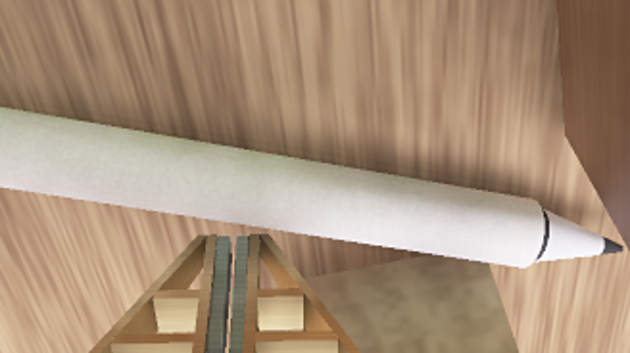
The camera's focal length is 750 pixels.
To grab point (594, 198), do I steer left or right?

right

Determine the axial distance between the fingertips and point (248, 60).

11 mm

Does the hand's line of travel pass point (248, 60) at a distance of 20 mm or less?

no

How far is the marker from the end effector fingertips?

20 mm

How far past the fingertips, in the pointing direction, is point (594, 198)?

11 mm

